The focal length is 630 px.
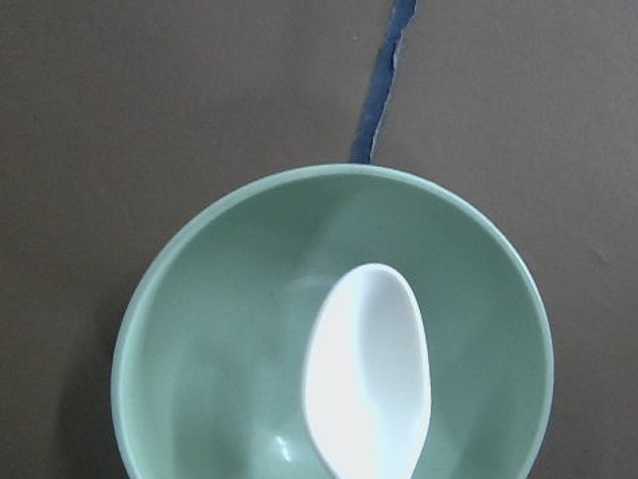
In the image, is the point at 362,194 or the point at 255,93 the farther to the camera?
the point at 255,93

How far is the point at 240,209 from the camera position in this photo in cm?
18.5

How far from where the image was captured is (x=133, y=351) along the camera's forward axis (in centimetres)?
18.5

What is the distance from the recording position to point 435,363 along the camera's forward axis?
234 mm

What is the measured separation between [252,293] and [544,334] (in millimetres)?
101

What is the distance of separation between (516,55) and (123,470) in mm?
220

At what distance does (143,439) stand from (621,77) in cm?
22.3

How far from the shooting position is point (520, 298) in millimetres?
197

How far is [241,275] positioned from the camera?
222 millimetres

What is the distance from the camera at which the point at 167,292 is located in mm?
193

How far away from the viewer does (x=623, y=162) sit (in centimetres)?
25.2

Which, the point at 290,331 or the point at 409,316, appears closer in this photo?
the point at 409,316

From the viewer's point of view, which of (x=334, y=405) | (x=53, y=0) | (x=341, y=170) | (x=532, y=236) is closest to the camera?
(x=334, y=405)

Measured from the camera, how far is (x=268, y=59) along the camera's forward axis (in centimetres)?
23.3

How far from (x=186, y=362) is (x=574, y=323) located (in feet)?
0.51

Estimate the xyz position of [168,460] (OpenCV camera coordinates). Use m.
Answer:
(-0.049, 0.072, 0.203)

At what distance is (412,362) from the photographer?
0.16 m

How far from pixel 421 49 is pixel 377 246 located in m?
0.08

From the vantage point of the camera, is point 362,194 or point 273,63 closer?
point 362,194

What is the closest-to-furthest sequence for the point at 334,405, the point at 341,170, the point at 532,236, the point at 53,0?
the point at 334,405 → the point at 341,170 → the point at 53,0 → the point at 532,236

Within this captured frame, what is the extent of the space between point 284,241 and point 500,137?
3.75 inches

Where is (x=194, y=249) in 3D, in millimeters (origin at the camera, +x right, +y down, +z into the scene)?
(-38, 3, 190)

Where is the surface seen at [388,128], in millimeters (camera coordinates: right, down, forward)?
(26, -42, 240)
